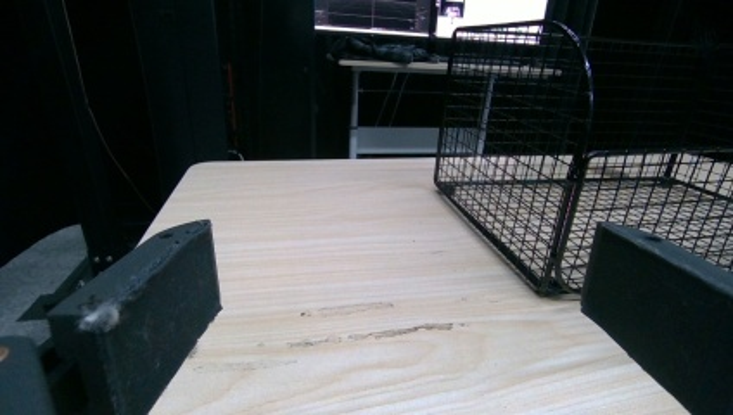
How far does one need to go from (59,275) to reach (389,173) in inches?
59.81

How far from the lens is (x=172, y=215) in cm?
34.1

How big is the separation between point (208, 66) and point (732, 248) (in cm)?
149.4

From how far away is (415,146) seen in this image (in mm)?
2182

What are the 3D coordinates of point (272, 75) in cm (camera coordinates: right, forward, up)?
(-40.9, 162.2, 57.4)

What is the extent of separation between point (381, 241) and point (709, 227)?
1.072ft

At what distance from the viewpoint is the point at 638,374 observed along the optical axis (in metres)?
0.193

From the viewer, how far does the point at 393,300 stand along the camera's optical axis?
0.795 feet

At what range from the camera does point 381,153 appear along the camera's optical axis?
216.4 cm

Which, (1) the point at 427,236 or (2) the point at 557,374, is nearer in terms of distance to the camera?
(2) the point at 557,374

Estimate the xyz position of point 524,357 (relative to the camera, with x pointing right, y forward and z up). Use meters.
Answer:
(0.085, 0.201, -0.080)

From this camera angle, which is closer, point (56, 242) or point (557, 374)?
point (557, 374)

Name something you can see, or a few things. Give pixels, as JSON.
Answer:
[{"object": "basket", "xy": [538, 165]}]

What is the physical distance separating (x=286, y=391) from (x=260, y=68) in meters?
1.684

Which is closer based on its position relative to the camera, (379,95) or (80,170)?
(80,170)

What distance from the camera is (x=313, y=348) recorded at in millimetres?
201

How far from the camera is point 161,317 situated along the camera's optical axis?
0.067m

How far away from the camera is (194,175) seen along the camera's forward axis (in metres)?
0.433
